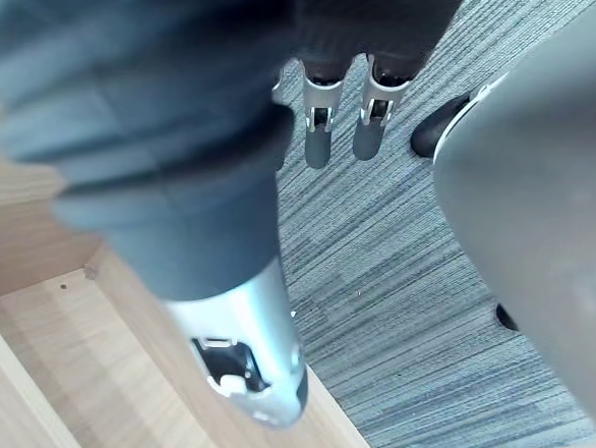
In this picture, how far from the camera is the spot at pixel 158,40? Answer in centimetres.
3.1 cm.
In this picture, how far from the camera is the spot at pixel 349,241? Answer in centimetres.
64.4 cm.
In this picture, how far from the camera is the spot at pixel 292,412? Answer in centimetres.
6.9 cm.
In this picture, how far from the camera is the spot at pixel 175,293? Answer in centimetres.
4.4 cm.
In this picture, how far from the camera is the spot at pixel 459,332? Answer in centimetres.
61.7 cm.
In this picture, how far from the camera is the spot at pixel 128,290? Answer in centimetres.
77.1 cm.
